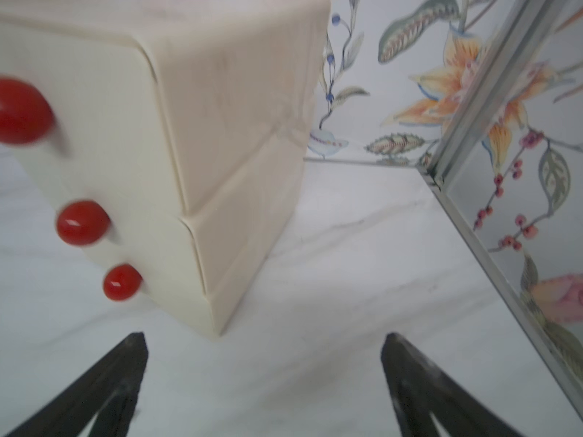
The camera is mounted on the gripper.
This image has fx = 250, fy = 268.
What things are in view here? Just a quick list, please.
Cream box, red knobs, marbled surface, floral panels, gripper fingers
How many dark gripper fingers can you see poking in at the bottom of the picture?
There are two dark gripper fingers.
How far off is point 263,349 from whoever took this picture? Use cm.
22.6 cm
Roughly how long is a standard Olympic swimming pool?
An Olympic swimming pool is 50 meters long.
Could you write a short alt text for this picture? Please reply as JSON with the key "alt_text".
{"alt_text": "A cream-colored box with round red knobs on a pale marbled surface, with floral-patterned panels behind it."}
